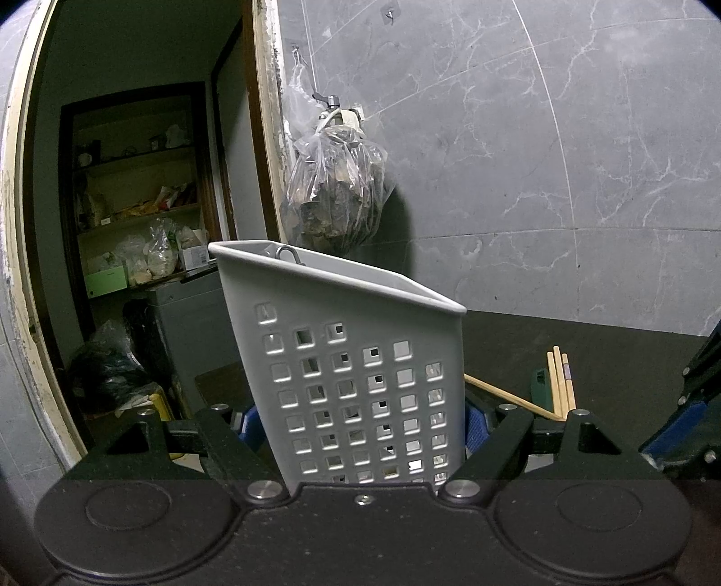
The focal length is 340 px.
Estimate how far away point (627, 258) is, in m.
0.370
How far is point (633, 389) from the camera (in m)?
0.249
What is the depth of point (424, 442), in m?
0.119
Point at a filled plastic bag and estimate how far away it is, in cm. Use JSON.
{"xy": [336, 212], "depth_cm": 56.8}
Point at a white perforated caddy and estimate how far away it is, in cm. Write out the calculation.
Position in the image: (352, 361)
Endpoints: (244, 364), (462, 360)
Size in the image = √((462 − 244)² + (364 − 360)²) = 218 px
Actual size ≈ 7.4 cm
Distance from the camera = focal length × actual size ÷ size in the image = 340 × 7.4 ÷ 218 = 11.5 cm
